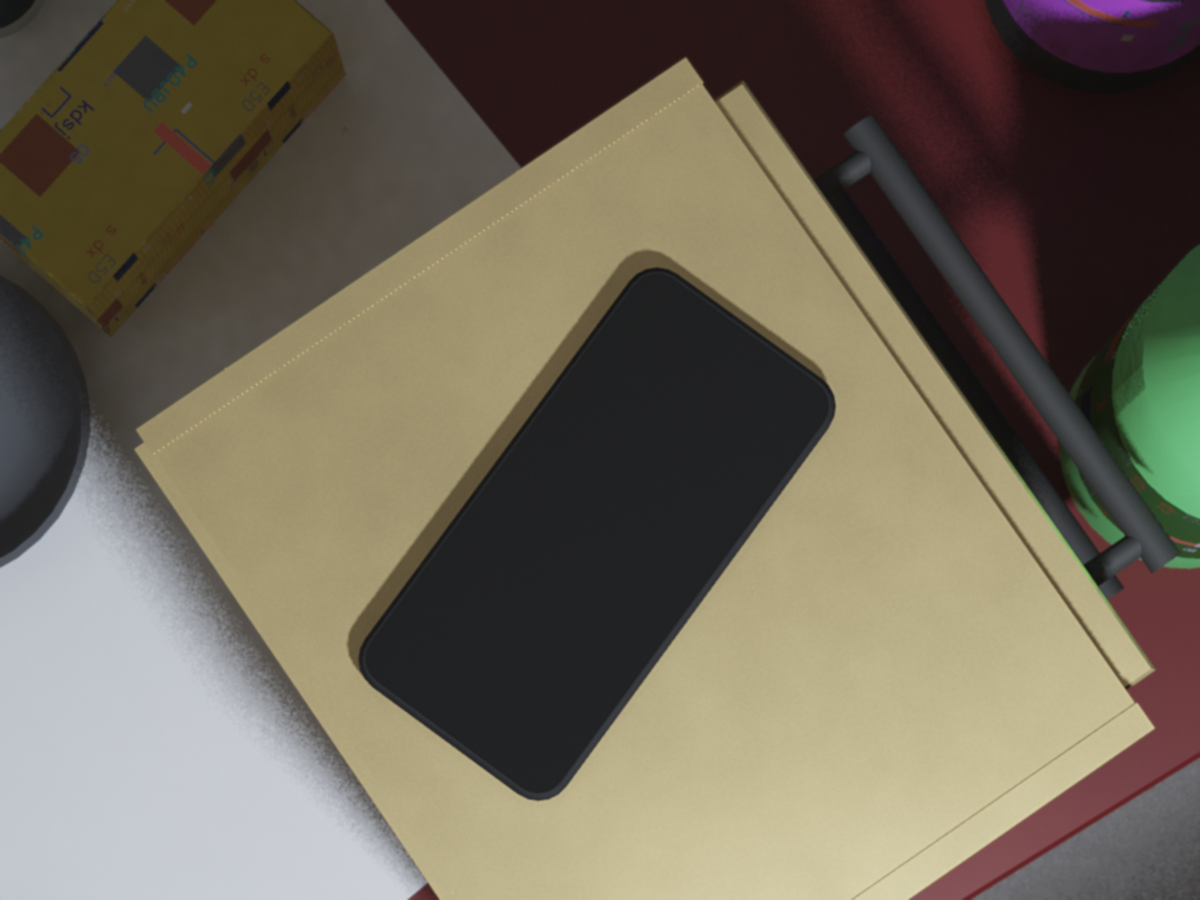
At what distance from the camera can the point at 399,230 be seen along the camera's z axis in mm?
1529

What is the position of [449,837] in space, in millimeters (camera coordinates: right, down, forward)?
(-43, 110, 1219)

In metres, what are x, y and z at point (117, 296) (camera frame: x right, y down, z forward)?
(-0.166, -0.053, 1.480)

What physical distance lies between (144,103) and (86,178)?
3.2 centimetres

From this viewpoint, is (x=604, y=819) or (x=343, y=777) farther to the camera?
(x=343, y=777)

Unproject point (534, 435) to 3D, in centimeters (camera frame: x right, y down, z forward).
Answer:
(-1.9, -0.4, 122.3)

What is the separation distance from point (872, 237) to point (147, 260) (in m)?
0.25

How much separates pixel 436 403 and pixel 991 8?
0.38 meters

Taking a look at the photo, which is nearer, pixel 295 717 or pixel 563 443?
pixel 563 443

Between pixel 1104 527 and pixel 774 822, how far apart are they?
31.6cm

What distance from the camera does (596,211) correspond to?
4.064ft

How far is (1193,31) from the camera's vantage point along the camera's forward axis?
4.749 feet

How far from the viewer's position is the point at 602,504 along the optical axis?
1221 mm

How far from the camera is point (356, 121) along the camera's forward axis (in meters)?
1.53

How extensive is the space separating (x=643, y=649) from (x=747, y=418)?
0.07 meters

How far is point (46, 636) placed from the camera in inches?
59.58

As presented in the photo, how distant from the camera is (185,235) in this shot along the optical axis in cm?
150.2

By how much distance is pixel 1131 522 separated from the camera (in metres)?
1.30

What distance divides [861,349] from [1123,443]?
0.530 feet

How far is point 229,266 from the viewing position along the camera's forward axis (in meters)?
1.53
